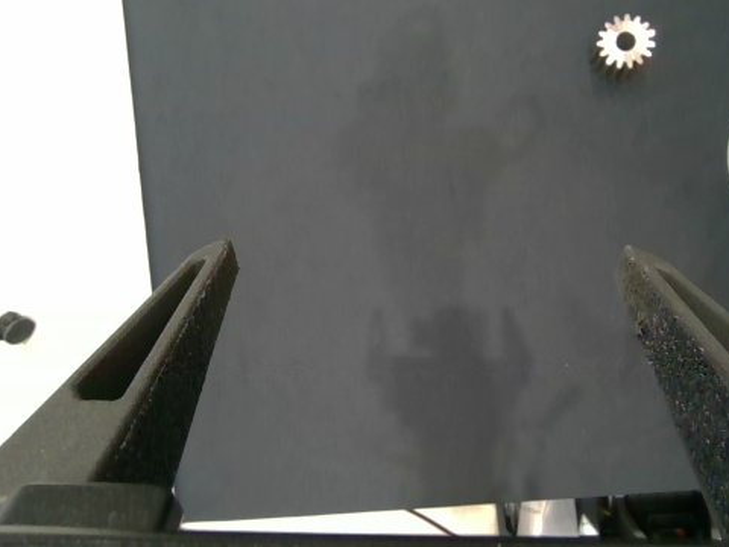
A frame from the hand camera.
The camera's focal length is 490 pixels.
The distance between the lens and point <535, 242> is 40.4 cm.
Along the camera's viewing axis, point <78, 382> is 8.0 cm out.
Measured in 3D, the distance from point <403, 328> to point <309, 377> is 9.4 cm.
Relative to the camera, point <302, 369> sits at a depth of 43.6 cm.
